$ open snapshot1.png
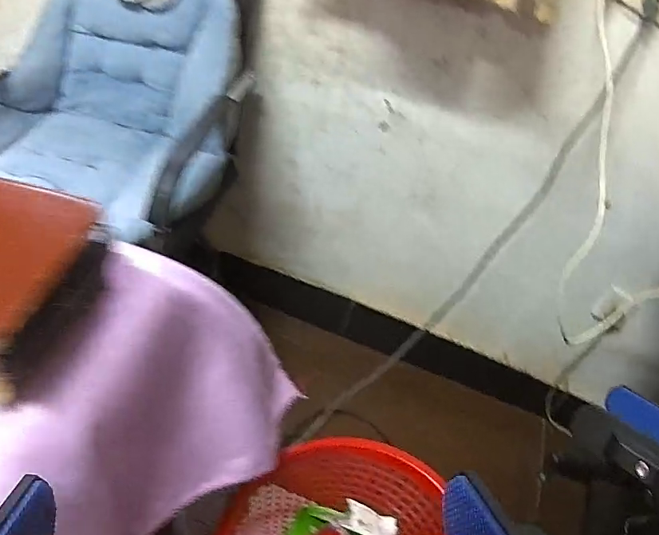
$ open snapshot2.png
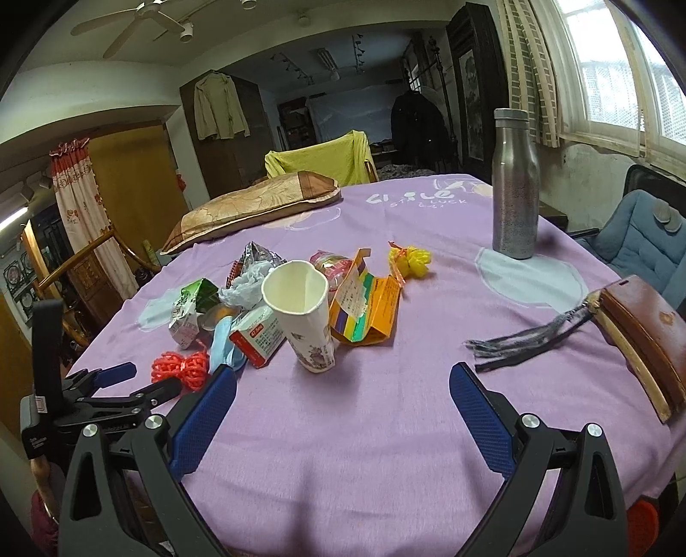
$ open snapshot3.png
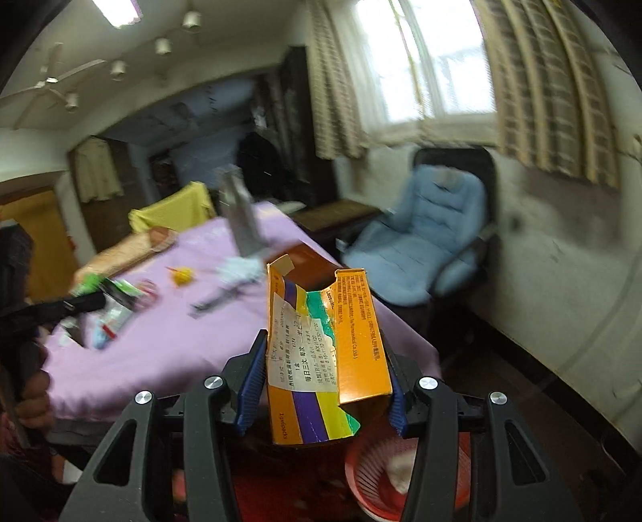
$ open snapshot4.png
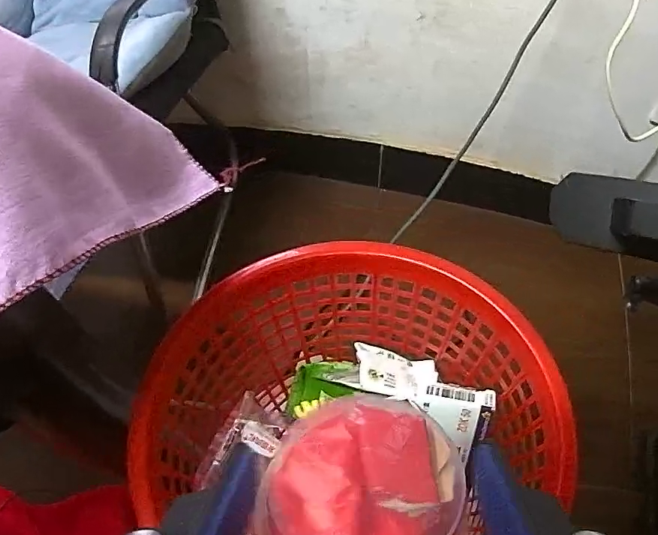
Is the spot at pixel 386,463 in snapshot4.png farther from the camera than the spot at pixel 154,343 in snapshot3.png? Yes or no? no
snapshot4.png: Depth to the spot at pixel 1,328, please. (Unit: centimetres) 16.6
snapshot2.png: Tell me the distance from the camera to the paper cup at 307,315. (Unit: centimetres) 18.0
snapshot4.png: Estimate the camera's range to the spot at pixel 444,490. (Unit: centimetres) 10.1
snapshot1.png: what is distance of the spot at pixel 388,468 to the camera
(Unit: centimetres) 38.5
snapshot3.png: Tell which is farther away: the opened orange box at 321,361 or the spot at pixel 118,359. spot at pixel 118,359
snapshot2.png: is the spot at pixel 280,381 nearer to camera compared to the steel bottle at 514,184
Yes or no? yes
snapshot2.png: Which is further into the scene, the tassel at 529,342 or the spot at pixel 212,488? tassel at 529,342
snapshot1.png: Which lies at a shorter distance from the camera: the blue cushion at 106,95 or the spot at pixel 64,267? spot at pixel 64,267
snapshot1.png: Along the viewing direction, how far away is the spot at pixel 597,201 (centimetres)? 80.9
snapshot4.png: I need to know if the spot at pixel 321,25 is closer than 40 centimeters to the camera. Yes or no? no
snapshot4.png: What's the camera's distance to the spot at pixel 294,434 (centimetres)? 12.1
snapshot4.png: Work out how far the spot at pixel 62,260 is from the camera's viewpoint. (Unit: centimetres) 11.3
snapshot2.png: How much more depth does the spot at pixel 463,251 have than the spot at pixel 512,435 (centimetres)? 29.3
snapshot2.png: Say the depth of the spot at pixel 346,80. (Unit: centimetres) 338.7
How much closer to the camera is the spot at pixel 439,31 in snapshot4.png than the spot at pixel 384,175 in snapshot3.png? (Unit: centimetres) 65.7
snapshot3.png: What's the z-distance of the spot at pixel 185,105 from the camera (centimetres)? 275.4
